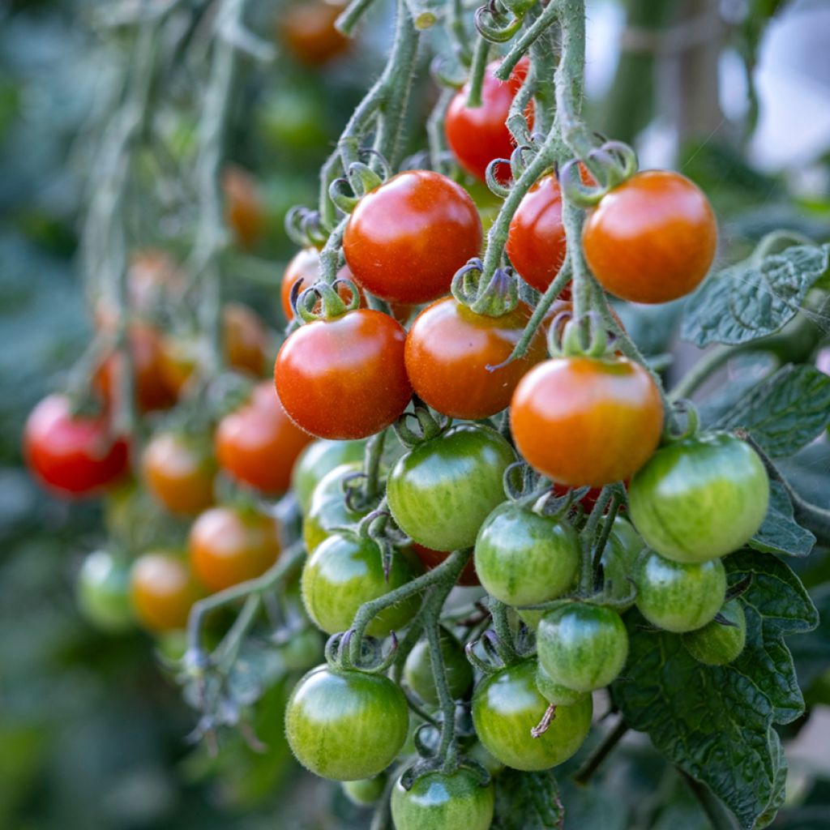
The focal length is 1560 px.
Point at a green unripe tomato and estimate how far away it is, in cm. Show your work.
Location: (699, 497)
Edges: (635, 525), (764, 469)
Apparent span = √((764 - 635)² + (525 - 469)²) = 141 px
True span ≈ 2.8 cm
Depth = focal length × true span / apparent span = 1560 × 2.8 / 141 = 31.0 cm
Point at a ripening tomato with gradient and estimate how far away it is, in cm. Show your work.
Location: (411, 237)
Edges: (357, 281), (465, 192)
Apparent span = √((465 - 357)² + (281 - 192)²) = 140 px
True span ≈ 3.2 cm
Depth = focal length × true span / apparent span = 1560 × 3.2 / 140 = 35.7 cm
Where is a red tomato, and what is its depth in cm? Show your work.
Location: (587, 418)
Edges: (511, 420), (661, 418)
Apparent span = √((661 - 511)² + (420 - 418)²) = 150 px
True span ≈ 2.9 cm
Depth = focal length × true span / apparent span = 1560 × 2.9 / 150 = 30.2 cm
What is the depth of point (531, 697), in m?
0.34
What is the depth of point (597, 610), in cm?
32.4
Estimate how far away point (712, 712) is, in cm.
36.3
